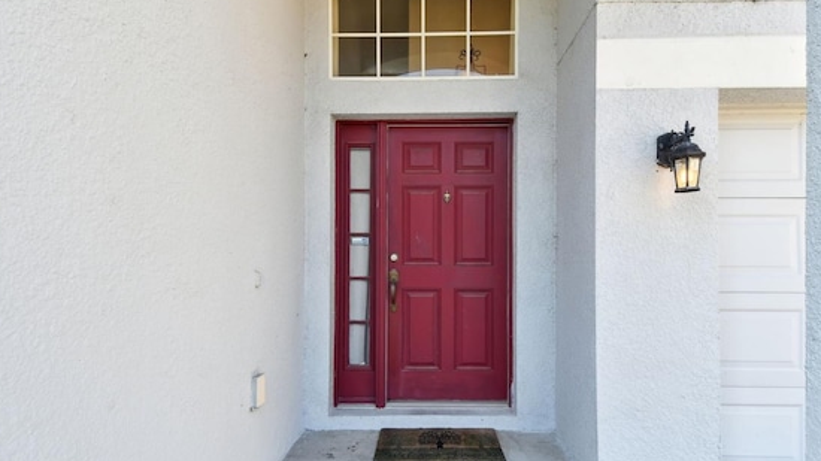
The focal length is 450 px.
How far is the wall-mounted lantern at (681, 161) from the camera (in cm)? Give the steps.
Edges: (686, 120), (686, 192)
Real size ≈ 35.0 cm
Size in pixels = 192 - 120 = 72 px
Depth = focal length · real size / size in pixels = 450 · 35.0 / 72 = 218.8 cm
